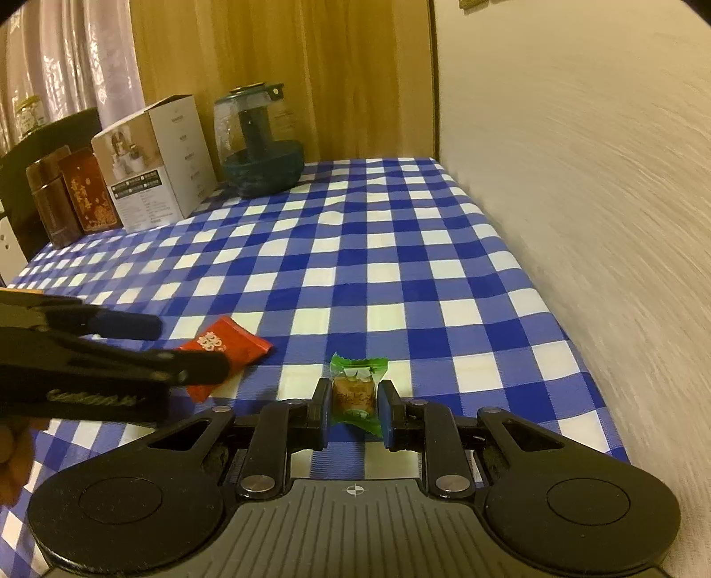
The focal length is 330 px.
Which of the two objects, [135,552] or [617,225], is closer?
[135,552]

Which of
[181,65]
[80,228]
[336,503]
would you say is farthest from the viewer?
[80,228]

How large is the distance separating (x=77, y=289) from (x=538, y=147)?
1.826 ft

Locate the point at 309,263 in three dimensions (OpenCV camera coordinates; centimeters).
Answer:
(-4.2, -4.1, 30.5)

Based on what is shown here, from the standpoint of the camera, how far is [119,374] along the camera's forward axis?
103mm

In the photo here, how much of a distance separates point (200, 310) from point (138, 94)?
151.3 cm

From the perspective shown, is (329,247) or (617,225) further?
(329,247)

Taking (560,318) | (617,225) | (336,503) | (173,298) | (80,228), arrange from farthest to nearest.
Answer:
1. (80,228)
2. (173,298)
3. (560,318)
4. (617,225)
5. (336,503)

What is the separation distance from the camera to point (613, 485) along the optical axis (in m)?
0.04

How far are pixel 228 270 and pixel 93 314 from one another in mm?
159

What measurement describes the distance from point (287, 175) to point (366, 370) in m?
0.38

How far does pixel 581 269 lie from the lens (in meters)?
0.19

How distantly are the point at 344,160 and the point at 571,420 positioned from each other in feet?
1.70

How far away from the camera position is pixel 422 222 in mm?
345

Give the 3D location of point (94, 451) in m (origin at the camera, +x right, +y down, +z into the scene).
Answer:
(-0.182, 0.101, 0.163)

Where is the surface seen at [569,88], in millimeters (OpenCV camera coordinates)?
(144, -147, 151)

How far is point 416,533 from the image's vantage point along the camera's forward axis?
0.04 metres

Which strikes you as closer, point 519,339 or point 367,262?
point 519,339

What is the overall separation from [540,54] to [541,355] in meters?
0.23

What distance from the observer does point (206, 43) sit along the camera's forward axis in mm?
375

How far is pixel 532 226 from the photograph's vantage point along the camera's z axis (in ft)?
0.84

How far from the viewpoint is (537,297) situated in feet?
0.76

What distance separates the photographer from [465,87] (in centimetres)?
34.2
